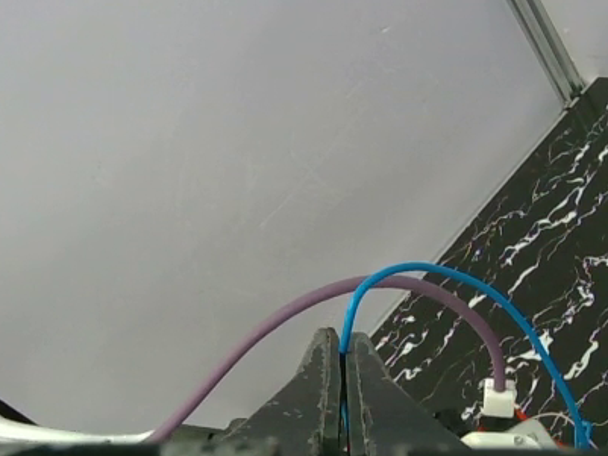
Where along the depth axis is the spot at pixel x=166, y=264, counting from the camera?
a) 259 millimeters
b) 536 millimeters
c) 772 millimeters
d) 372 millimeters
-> c
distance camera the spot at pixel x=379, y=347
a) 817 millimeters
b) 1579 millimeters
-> a
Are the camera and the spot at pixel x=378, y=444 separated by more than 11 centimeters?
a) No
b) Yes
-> a
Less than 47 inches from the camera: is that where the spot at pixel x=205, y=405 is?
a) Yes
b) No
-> a
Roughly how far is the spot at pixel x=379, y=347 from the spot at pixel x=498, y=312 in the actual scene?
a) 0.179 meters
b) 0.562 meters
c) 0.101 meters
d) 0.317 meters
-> a
